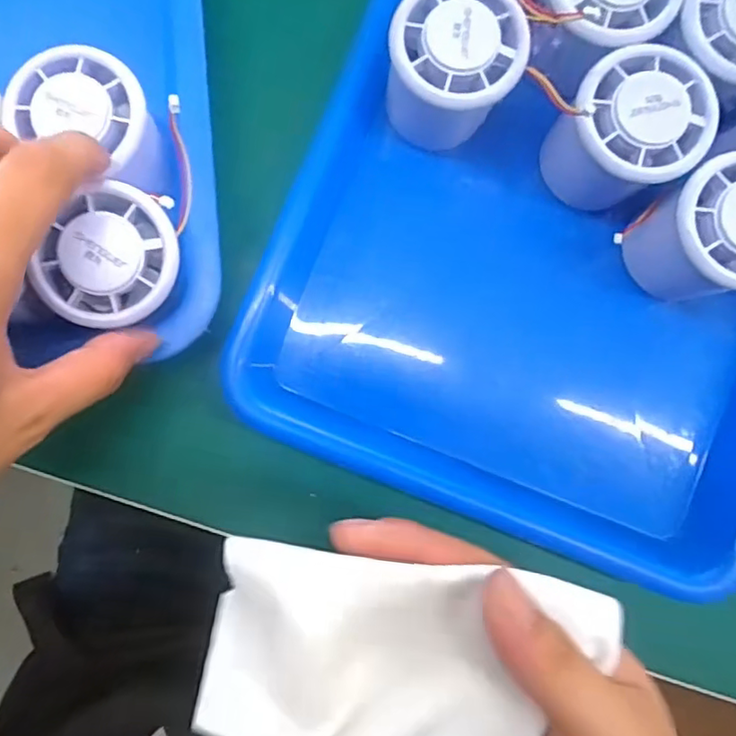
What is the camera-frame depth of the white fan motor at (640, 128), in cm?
26.5
